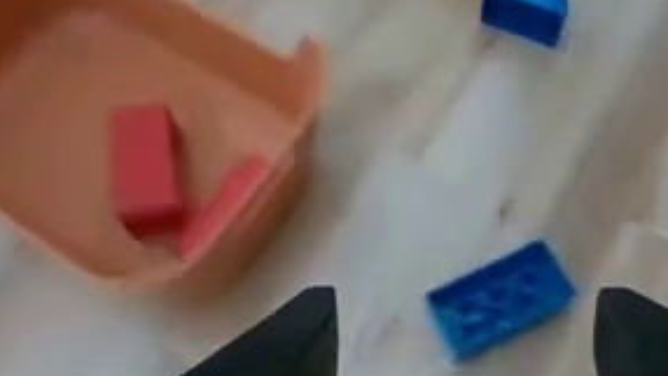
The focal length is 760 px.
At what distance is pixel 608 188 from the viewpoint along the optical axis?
390 mm

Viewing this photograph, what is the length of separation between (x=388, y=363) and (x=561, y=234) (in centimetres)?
11.1

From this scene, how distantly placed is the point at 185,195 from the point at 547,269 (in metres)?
0.188

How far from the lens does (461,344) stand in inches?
13.46

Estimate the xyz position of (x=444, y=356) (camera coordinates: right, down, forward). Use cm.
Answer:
(5.4, 8.1, 35.9)

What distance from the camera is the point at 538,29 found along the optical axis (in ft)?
1.381

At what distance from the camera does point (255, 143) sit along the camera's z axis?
0.410m

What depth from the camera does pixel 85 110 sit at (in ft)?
1.403

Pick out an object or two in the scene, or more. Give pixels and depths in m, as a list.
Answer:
- loose blue brick (503, 300): 0.351 m

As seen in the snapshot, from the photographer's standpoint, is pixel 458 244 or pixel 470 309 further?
pixel 458 244

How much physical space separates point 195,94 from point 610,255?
0.239 metres

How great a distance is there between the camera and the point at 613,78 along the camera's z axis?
1.373 ft

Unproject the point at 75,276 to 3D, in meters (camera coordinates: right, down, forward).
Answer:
(-0.128, 0.045, 0.389)

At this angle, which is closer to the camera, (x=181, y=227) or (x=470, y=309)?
(x=470, y=309)

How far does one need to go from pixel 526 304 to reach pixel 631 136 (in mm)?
122

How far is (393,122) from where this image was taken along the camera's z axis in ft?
1.362

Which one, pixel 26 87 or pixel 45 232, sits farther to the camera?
pixel 26 87

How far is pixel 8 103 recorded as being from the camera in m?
0.431
